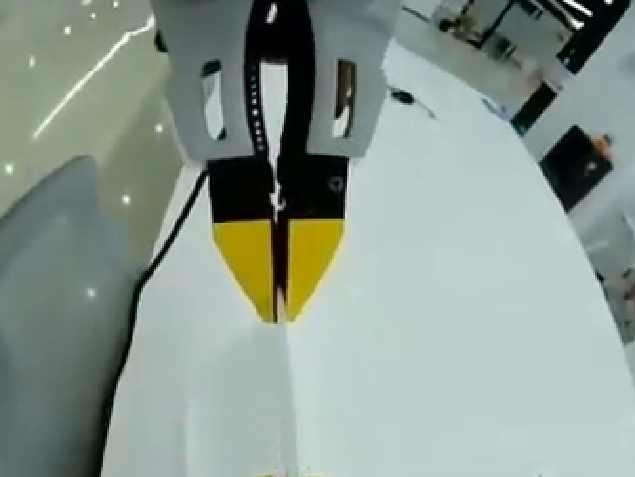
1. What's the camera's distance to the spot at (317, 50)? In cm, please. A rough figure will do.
About 11 centimeters.
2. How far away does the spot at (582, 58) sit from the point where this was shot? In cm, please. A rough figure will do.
About 271 centimeters.
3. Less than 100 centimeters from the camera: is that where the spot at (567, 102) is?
No.
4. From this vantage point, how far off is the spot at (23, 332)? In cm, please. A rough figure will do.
About 26 centimeters.
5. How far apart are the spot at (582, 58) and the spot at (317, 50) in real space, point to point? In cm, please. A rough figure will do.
About 382 centimeters.
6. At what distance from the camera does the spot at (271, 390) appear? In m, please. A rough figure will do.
About 0.40 meters.
